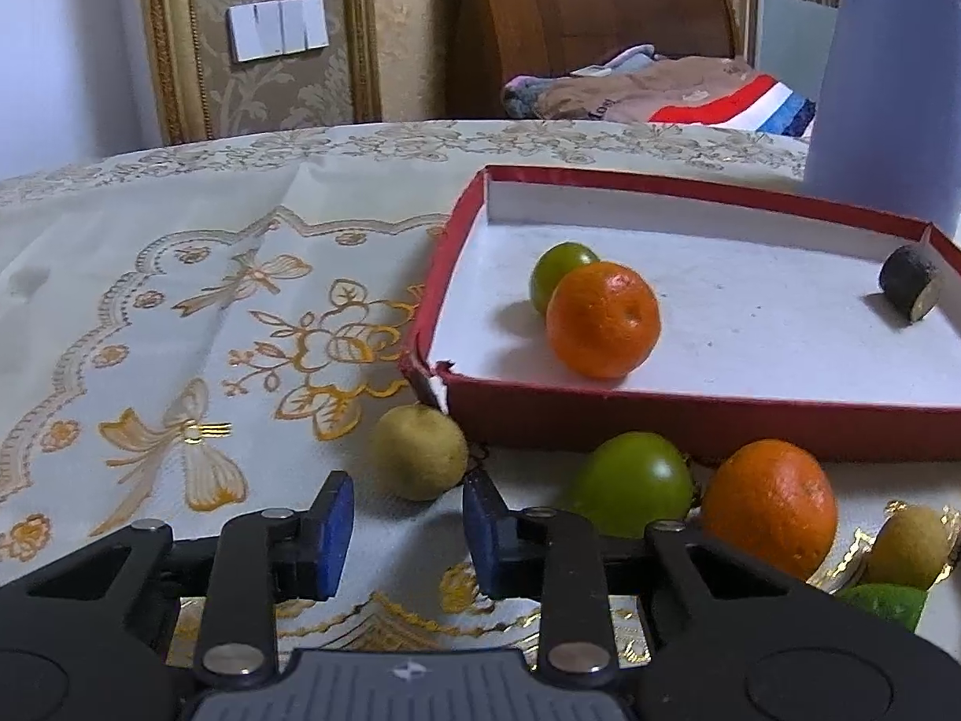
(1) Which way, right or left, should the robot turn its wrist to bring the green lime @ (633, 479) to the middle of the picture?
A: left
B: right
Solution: B
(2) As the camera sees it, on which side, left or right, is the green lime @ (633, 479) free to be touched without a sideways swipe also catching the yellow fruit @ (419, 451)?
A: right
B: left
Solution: A
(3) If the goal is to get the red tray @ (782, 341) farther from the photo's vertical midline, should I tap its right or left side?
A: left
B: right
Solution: A
